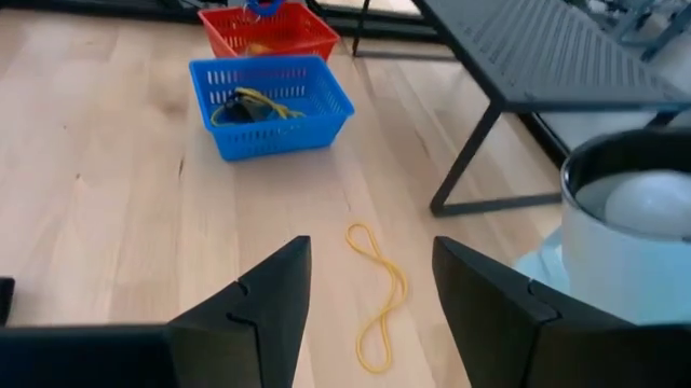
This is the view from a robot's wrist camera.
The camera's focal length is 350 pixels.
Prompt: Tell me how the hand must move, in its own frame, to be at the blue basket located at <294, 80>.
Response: 7.4cm to the left / 3.4cm up / 36.2cm forward

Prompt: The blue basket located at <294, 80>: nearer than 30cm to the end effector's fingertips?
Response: no

